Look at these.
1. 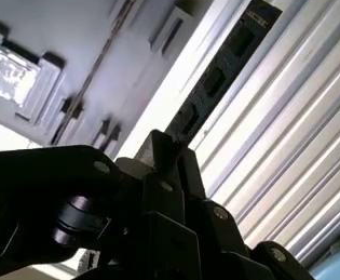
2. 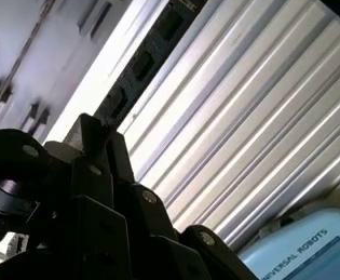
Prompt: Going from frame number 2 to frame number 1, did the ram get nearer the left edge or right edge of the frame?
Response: right edge

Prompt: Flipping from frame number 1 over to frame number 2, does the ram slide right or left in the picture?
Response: left

